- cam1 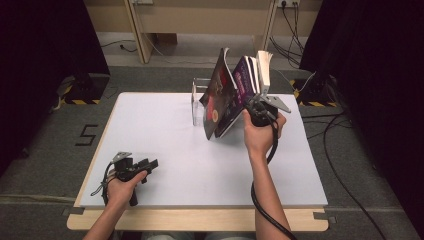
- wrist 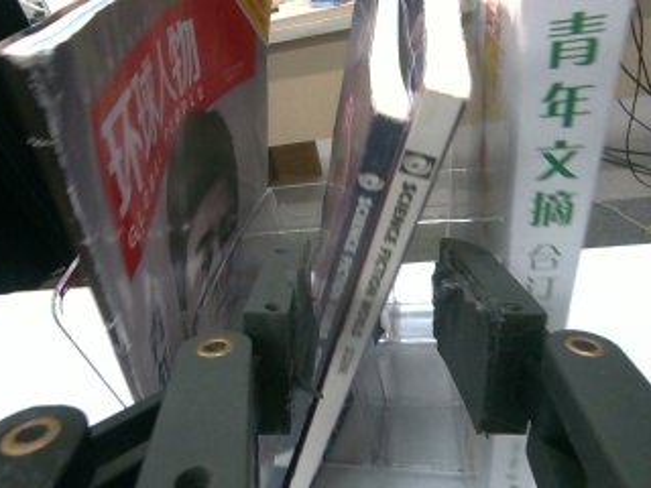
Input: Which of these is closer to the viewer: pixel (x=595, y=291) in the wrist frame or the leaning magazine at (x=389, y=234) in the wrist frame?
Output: The leaning magazine at (x=389, y=234) in the wrist frame.
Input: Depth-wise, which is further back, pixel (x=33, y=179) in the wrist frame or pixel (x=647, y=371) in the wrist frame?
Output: Pixel (x=33, y=179) in the wrist frame.
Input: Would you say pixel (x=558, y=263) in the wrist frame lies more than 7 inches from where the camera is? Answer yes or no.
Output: No.
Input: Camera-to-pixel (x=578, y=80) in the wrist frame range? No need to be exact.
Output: 3 inches.
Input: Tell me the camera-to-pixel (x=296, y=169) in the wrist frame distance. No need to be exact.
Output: 79 inches.
